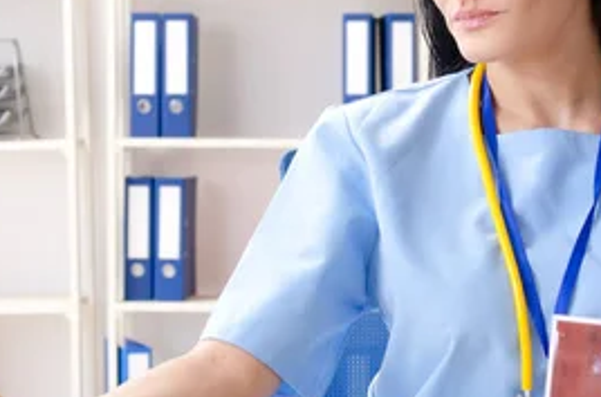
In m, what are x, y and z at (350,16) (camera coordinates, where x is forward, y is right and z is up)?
(3.42, 0.11, 0.39)

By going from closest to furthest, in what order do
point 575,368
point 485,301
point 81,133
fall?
point 575,368, point 485,301, point 81,133

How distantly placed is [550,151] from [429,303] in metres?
0.21

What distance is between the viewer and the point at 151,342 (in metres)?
3.77

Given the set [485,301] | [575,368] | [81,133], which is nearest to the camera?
[575,368]

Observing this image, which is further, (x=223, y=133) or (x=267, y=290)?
(x=223, y=133)

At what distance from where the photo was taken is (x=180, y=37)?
344 centimetres

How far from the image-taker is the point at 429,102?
1.74 metres

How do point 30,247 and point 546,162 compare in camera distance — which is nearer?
point 546,162

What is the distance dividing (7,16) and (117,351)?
0.85m

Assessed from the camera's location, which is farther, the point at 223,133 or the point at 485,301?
the point at 223,133

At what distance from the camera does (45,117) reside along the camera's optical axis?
3752 millimetres

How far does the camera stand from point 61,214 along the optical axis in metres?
3.74

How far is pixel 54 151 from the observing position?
372cm

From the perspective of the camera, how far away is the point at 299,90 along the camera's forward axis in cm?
372

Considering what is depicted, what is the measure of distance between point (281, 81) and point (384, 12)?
0.29 m

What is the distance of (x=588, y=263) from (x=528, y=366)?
128mm

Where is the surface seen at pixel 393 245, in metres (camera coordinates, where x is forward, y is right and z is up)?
(1.64, 0.10, -0.05)

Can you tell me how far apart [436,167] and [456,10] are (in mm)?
175

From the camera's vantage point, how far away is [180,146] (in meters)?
3.60

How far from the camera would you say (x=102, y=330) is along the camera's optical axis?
371 centimetres

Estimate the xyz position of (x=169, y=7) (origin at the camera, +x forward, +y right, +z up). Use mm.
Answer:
(3710, -310, 451)

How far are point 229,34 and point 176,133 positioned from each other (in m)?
0.36
